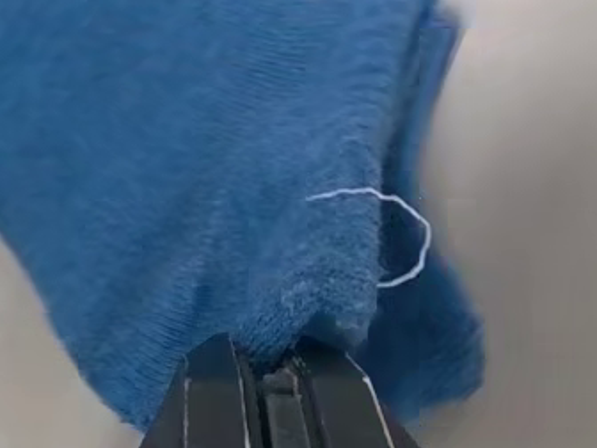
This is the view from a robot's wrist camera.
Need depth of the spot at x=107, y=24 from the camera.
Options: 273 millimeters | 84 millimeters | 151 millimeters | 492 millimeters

151 millimeters

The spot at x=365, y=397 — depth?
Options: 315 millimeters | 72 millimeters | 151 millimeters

72 millimeters

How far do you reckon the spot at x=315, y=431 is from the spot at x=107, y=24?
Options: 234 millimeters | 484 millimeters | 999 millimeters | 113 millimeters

113 millimeters

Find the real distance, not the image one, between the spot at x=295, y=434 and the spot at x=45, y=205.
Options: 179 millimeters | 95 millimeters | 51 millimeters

95 millimeters

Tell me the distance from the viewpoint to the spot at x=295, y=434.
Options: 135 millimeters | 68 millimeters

68 millimeters

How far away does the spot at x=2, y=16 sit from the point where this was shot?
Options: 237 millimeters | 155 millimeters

155 millimeters

